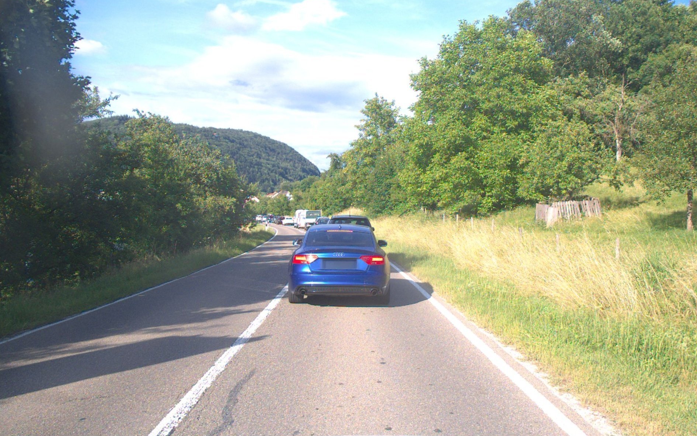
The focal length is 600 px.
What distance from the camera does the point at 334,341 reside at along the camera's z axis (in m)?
7.51

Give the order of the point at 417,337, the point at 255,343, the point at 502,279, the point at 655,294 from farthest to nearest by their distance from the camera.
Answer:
the point at 502,279, the point at 655,294, the point at 417,337, the point at 255,343

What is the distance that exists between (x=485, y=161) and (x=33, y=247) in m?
25.7

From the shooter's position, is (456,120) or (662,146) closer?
(662,146)

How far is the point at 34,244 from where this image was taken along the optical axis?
1295cm

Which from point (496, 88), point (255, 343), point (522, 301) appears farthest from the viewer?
point (496, 88)

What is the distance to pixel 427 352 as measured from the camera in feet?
22.8

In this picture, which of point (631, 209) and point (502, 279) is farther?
point (631, 209)

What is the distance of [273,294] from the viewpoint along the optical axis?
11859mm

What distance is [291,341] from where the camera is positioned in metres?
7.62

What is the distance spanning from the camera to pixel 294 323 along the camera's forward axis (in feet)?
28.3

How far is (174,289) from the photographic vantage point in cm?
1261

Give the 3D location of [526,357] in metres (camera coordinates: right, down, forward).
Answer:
(1.99, 1.48, 6.64)

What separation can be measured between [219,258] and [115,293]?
32.3 ft

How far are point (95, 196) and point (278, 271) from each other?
17.4 ft

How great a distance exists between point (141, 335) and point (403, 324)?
3575 millimetres

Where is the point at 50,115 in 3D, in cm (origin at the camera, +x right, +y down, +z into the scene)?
(-480, -157, 964)

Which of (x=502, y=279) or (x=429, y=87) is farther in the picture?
(x=429, y=87)

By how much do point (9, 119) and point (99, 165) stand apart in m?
6.61

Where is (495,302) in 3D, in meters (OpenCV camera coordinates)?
(2.52, 1.38, 10.19)

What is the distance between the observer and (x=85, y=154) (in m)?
13.7

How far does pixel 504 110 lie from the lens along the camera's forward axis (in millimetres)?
34539

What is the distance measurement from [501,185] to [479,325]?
2610 centimetres
